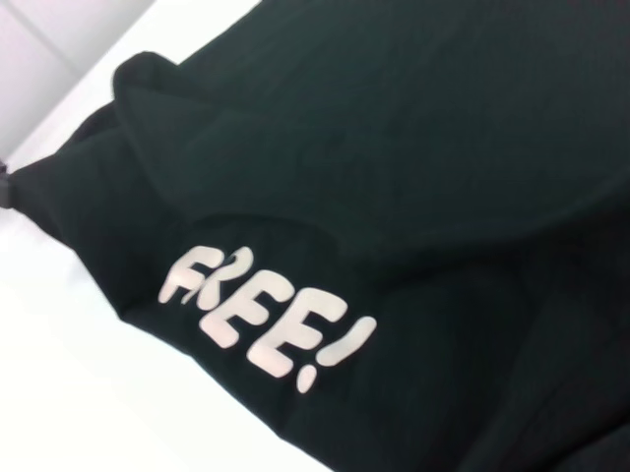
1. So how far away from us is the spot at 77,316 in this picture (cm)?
45.2 cm
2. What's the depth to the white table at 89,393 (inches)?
15.2 in
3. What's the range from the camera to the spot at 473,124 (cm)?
35.7 cm
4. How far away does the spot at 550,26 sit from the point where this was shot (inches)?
14.3 in
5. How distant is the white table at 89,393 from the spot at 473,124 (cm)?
29.5 cm
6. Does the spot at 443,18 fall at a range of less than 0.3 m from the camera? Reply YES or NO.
NO
